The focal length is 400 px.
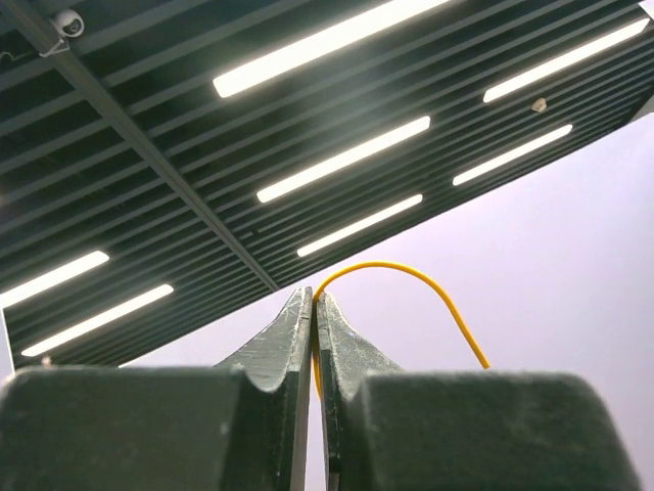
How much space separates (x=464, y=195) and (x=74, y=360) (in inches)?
129.23

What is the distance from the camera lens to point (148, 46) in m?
1.334

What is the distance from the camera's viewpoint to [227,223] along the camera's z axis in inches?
91.83

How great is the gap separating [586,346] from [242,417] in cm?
73.8

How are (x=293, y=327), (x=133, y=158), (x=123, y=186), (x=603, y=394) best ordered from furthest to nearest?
(x=123, y=186) → (x=133, y=158) → (x=603, y=394) → (x=293, y=327)

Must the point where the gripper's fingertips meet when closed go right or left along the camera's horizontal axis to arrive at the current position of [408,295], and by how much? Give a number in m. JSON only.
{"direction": "right", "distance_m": 0.153}

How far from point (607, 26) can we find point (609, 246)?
2.430m

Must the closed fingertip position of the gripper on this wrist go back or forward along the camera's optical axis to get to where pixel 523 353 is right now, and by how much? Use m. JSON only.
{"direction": "forward", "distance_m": 0.479}

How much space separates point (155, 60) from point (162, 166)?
1.592 ft

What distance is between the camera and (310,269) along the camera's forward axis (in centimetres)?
329.7

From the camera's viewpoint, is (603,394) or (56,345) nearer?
(603,394)

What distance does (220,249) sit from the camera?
2.510 metres

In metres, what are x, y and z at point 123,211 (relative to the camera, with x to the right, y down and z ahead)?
(-0.933, -0.181, 1.899)

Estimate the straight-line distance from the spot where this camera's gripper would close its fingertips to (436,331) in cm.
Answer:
55.2

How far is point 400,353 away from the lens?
0.650m

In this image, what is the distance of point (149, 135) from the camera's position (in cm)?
158.3

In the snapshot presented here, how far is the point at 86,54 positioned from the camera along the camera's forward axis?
126.2 cm

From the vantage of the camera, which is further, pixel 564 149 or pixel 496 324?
pixel 564 149

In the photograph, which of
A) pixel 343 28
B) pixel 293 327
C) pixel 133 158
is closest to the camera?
pixel 293 327

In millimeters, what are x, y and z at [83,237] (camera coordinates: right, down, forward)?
(-1123, -54, 1894)

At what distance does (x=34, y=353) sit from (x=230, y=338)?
2477 mm

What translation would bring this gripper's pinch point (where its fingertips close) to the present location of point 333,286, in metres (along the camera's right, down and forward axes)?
(0.027, 0.048, 0.557)

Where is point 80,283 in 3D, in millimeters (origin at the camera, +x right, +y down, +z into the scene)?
(-1331, 193, 2216)

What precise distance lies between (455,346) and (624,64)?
315.1 centimetres

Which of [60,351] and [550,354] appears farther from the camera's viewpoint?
[60,351]

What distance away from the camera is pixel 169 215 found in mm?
2044

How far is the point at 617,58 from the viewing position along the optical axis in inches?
104.40
